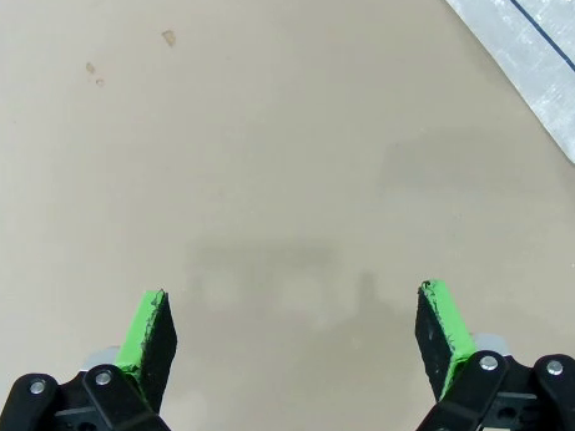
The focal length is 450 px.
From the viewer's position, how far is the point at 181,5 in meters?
0.264

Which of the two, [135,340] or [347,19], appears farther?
[347,19]

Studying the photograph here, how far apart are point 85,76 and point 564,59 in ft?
0.970

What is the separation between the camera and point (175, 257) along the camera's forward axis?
259 millimetres

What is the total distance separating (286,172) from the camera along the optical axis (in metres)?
0.251

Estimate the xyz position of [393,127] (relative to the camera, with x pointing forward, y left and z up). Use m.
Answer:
(0.244, -0.059, 0.048)

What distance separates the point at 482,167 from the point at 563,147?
55 millimetres

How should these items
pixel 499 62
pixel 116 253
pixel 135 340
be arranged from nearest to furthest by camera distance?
1. pixel 135 340
2. pixel 499 62
3. pixel 116 253

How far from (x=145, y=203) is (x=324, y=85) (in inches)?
5.00

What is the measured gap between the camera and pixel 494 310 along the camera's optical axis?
0.233 m

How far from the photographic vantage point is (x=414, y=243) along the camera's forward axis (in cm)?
24.1

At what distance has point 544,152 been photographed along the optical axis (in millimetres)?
231

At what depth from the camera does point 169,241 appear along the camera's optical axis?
10.23 inches

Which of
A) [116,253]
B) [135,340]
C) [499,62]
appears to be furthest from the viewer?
[116,253]

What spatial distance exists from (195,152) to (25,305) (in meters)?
0.163

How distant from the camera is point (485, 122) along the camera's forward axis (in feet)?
0.775

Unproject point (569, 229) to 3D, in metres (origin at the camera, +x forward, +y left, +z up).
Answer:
(0.228, -0.164, -0.010)

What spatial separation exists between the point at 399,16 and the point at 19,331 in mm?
327

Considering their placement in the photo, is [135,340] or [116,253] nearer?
[135,340]

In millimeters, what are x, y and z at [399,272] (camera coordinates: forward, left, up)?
(241, -61, -31)

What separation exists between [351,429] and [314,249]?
0.108 m

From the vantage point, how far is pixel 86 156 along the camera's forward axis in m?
0.270
